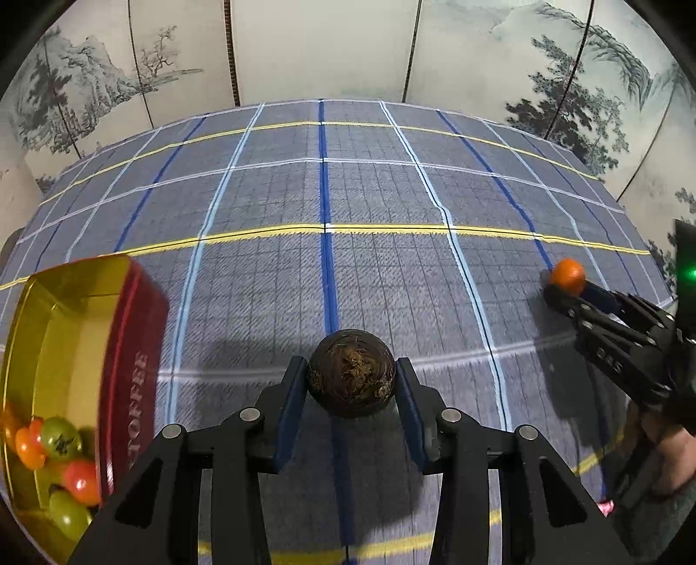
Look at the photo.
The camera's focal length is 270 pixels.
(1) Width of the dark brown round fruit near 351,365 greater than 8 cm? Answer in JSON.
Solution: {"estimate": false}
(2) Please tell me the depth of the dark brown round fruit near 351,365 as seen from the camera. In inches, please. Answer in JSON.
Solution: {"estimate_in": 3.9}
